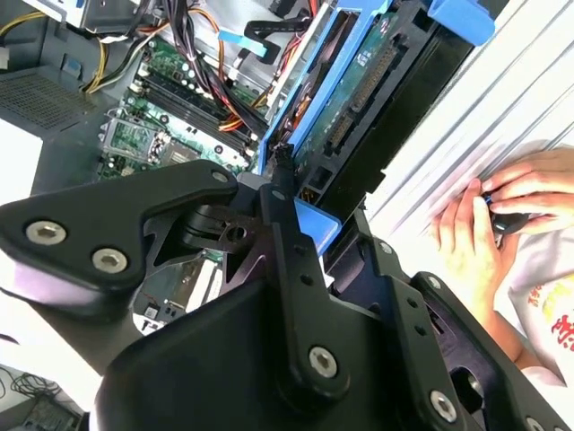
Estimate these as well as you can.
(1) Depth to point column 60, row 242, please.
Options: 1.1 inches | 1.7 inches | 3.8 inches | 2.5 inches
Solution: 2.5 inches
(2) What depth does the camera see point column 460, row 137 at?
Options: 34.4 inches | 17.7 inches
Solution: 17.7 inches
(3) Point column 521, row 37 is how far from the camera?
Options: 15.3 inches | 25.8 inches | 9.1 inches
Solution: 15.3 inches
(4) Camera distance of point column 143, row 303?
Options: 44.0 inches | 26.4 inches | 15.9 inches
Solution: 15.9 inches
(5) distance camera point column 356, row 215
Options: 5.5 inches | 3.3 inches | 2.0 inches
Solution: 5.5 inches
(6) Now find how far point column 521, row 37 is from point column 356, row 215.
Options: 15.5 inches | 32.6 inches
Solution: 15.5 inches
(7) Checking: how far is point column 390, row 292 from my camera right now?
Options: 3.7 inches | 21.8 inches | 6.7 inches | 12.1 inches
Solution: 3.7 inches
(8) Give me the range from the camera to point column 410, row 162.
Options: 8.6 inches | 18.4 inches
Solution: 18.4 inches
